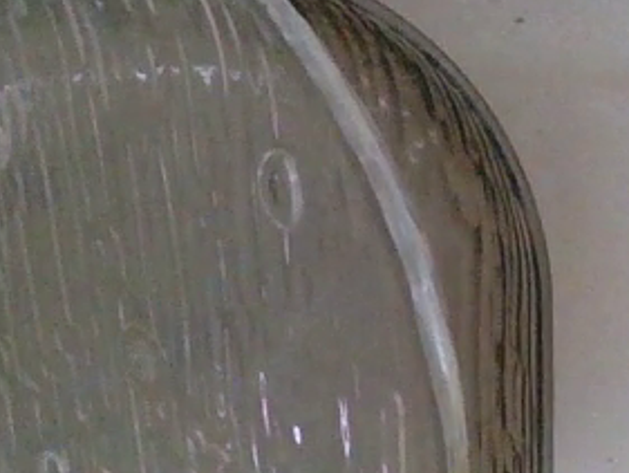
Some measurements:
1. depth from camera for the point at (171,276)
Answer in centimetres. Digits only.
15.2
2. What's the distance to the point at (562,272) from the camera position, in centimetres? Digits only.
17.1
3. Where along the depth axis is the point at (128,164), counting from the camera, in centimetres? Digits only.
15.2
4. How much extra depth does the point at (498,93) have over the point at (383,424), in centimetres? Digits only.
2.8
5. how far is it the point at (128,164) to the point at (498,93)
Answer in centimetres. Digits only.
7.1
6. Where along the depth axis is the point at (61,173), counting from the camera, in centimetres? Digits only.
15.7
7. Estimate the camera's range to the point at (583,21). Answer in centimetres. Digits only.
16.3
